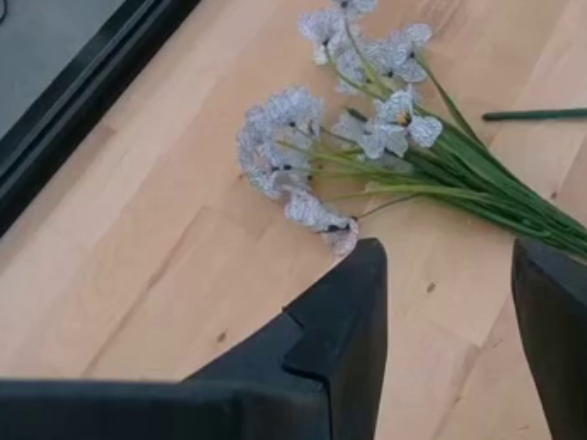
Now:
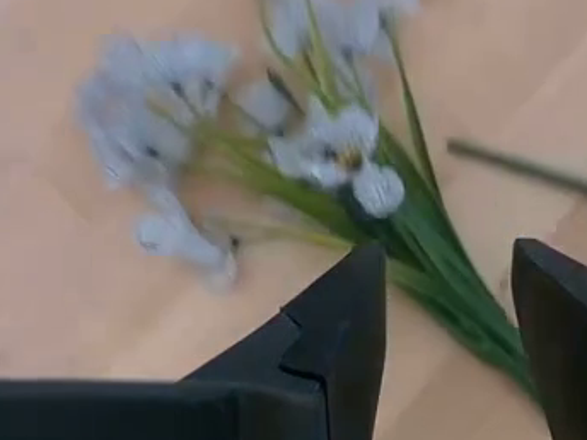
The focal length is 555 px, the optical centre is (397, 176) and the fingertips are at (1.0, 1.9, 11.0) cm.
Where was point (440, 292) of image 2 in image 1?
[500, 200]
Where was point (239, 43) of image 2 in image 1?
[325, 95]
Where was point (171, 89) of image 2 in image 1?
[289, 127]
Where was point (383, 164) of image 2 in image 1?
[424, 115]
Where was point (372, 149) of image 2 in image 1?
[415, 109]
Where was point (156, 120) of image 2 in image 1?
[285, 150]
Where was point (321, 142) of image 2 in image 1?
[383, 119]
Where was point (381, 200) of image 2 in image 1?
[428, 133]
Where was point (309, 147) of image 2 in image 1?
[378, 126]
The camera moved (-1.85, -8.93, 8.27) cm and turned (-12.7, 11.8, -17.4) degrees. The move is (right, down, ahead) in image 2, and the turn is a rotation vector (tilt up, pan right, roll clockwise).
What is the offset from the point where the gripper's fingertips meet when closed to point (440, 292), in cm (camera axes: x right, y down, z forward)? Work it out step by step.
Match in image 1: (500, 200)
Lens distortion: small
Corrected for the turn = (500, 200) rotated by (12.7, -11.8, 17.4) degrees = (393, 90)
Parallax in y = 90 - 292 = -202 px
Pixels from centre = 90 - 176 = -86 px
Depth = (focal length * move down - pixels from centre * move ahead) / parallax = (555 * (-8.93) - (-86) * 8.27) / (-202) = (-4956.15 - (-711.22)) / (-202) = -4244.93 / (-202) = 21.0 cm
Right of the camera = (x - centre x) * depth / focal length = (440 - 397) * 21.0 / 555 = 1.6 cm
Down from the camera = (y - centre y) * depth / focal length = (292 - 176) * 21.0 / 555 = 4.4 cm
From the fingertips = (right, down, depth) - fingertips = (1.6, 4.4, 21.0) - (1.0, 1.9, 11.0) = (0.6, 2.5, 10.0) cm
Between the fingers? no
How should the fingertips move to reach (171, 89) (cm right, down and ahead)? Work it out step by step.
Match in image 1: (289, 127)
Lens distortion: small
Corrected for the turn = (289, 127) rotated by (12.7, -11.8, 17.4) degrees = (198, -61)
Parallax in y = -61 - 89 = -150 px
Pixels from centre = -61 - 176 = -237 px
Depth = (focal length * move down - pixels from centre * move ahead) / parallax = (555 * (-8.93) - (-237) * 8.27) / (-150) = (-4956.15 - (-1959.99)) / (-150) = -2996.16 / (-150) = 20.0 cm
Right of the camera = (x - centre x) * depth / focal length = (171 - 397) * 20.0 / 555 = -8.1 cm
Down from the camera = (y - centre y) * depth / focal length = (89 - 176) * 20.0 / 555 = -3.1 cm
From the fingertips = (right, down, depth) - fingertips = (-8.1, -3.1, 20.0) - (1.0, 1.9, 11.0) = (-9.1, -5.0, 9.0) cm
Between the fingers? no
